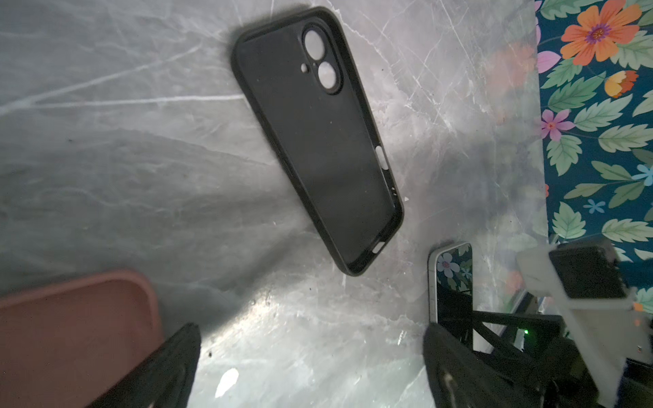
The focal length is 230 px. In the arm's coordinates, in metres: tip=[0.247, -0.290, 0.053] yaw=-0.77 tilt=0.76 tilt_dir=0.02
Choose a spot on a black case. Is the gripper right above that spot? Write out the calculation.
Black case: at (316, 122)
Going straight down, the gripper lands at: (268, 304)
Gap right in the image ≈ 0.031 m
Gap up in the image ≈ 0.103 m
Image right, in the arm's axes = (cos(yaw), sin(yaw)) = (cos(-0.77), sin(-0.77)) = (0.718, -0.696)
Image up, in the arm's axes = (-sin(yaw), cos(yaw)) = (0.696, 0.718)
Move = gap right × image right + gap up × image up = 0.031 × (0.718, -0.696) + 0.103 × (0.696, 0.718) = (0.094, 0.052) m
New position = tip + move = (0.247, -0.290) + (0.094, 0.052) = (0.341, -0.238) m
Distance to move = √(0.094² + 0.052²) = 0.107 m
Lined up (within 0.02 m)? 0.107 ≥ 0.02, so no
